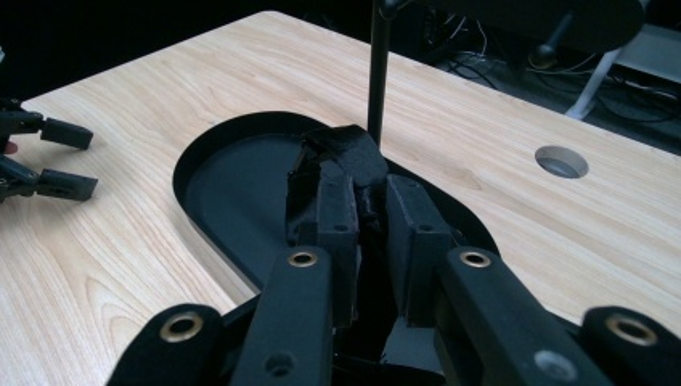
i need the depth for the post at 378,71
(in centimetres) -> 23.8 cm.
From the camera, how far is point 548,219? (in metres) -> 0.298 m.
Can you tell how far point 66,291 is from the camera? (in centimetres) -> 25.9 cm.
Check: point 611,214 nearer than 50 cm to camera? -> Yes.
